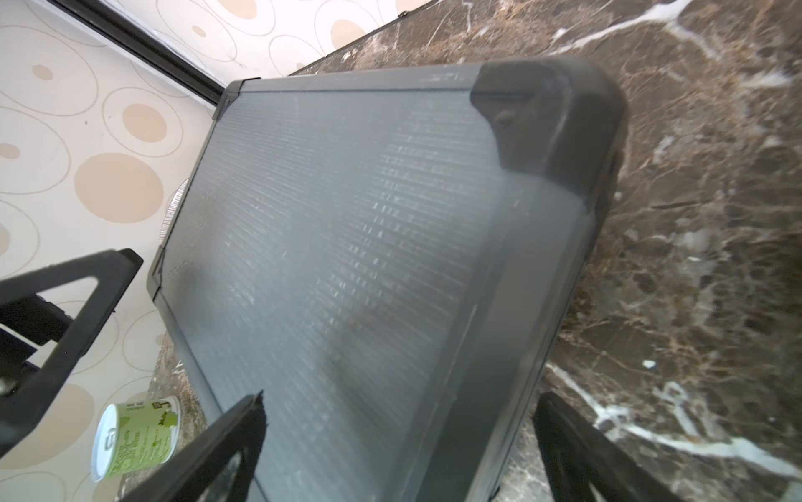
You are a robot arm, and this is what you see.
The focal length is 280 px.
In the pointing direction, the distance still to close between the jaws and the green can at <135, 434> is 5.5 inches.
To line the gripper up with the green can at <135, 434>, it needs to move 12.4 inches left.
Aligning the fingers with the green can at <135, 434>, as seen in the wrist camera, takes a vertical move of 9.5 inches down.
